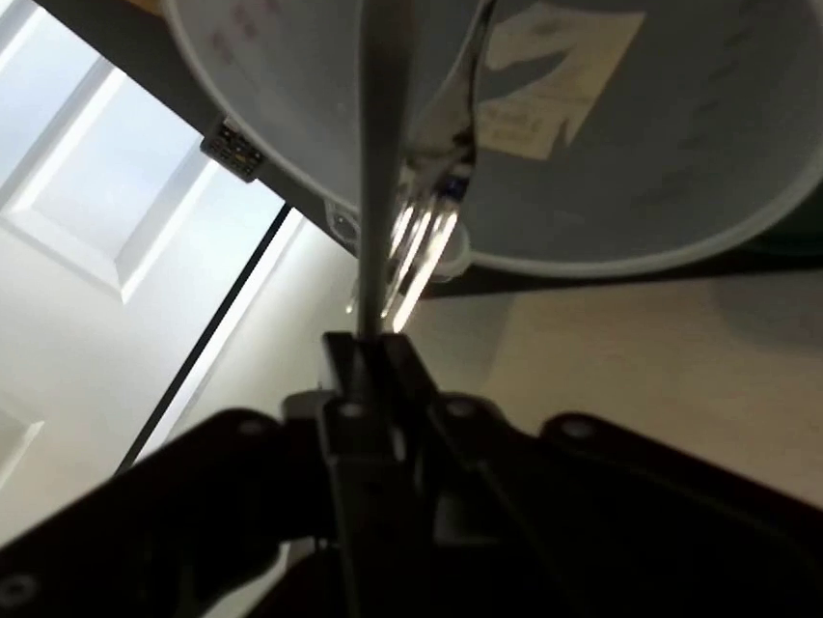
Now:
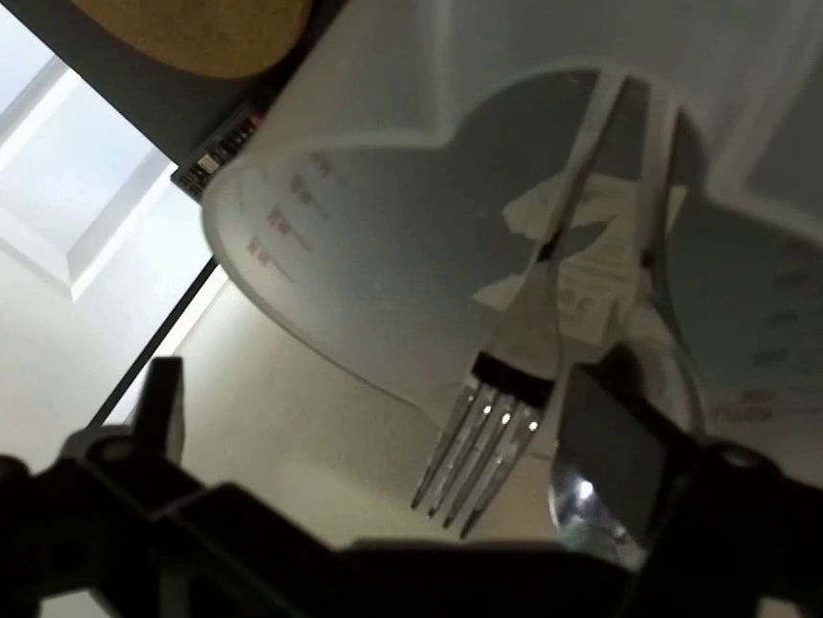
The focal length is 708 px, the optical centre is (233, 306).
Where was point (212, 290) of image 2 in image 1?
[258, 281]
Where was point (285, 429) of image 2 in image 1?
hidden
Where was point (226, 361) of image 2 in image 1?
[276, 349]
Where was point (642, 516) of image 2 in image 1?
on the gripper
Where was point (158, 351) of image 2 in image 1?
[209, 346]
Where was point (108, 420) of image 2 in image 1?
[166, 418]
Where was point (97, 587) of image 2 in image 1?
on the gripper
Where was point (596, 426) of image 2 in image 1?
on the gripper
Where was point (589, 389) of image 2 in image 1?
on the gripper
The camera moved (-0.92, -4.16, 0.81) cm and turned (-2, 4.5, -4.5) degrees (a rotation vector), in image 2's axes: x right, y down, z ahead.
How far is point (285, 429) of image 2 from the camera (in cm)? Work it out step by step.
Match in image 1: hidden, so can't triangulate
Estimated depth ≈ 83.6 cm
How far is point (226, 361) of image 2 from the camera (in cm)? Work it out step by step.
Match in image 1: (276, 349)
Lens distortion: small
Corrected for the turn = (276, 349) rotated by (2, -4.5, 4.5) degrees = (218, 325)
Parallax in y = 325 - 361 = -36 px
Pixels from centre = 325 - 306 = 19 px
Depth = (focal length · move down - pixels from centre · move ahead) / parallax = (708 · (-4.16) - 19 · 0.81) / (-36) = (-2945.28 - 15.39) / (-36) = -2960.67 / (-36) = 82.2 cm
